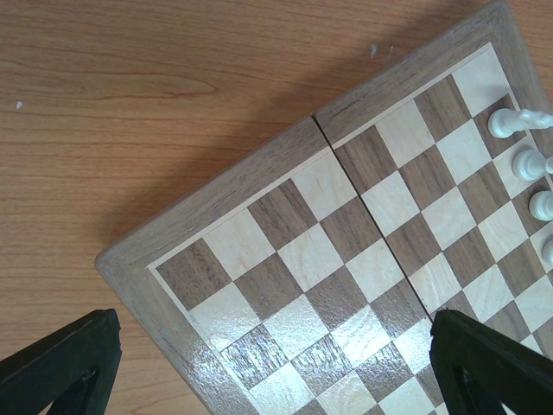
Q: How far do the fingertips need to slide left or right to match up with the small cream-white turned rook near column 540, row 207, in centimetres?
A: Right 17.2 centimetres.
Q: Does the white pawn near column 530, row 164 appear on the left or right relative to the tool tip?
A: Right.
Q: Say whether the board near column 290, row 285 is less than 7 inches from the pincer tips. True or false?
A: True.
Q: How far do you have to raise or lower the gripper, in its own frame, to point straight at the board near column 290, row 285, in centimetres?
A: Down 5.2 centimetres.
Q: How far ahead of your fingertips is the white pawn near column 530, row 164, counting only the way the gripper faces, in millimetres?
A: 134 millimetres.
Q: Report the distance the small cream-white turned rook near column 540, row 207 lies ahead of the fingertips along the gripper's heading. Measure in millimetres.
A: 127 millimetres.
